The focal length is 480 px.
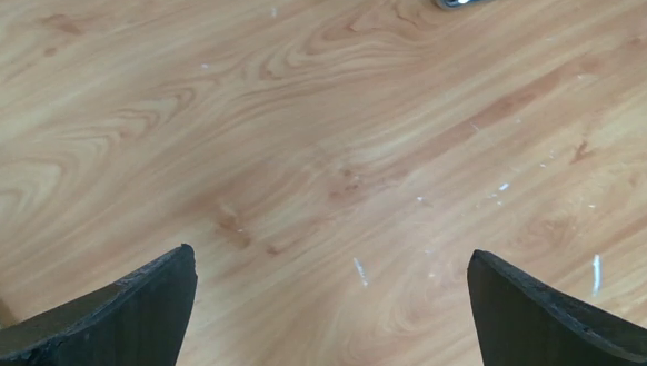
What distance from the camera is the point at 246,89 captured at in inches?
13.80

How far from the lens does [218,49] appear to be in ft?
1.149

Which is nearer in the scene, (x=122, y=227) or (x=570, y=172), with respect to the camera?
(x=122, y=227)

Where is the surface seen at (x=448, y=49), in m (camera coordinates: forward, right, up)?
(0.377, 0.098, 0.104)

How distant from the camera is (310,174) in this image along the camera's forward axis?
0.352 meters

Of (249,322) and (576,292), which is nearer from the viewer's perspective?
(249,322)

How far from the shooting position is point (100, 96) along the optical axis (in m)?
0.335

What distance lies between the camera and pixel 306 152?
0.353 meters

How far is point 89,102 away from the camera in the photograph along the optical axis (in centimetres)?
33.4

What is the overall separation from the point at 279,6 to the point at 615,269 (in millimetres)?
338

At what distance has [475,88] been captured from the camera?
1.238ft

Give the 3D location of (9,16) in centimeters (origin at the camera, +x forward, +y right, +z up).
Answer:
(33.1, -21.2, 11.2)

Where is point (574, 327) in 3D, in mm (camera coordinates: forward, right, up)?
(85, 46, -26)

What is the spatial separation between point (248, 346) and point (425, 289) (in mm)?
136

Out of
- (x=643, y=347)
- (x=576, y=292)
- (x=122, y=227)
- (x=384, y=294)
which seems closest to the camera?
(x=643, y=347)

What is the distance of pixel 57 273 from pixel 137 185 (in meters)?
0.078

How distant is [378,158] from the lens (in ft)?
1.183

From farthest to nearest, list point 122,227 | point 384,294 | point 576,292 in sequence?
1. point 576,292
2. point 384,294
3. point 122,227

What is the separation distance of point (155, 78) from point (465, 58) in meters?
0.234

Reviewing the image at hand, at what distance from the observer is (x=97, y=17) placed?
339mm

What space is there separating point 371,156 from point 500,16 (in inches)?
6.23

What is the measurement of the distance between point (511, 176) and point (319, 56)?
0.176 m
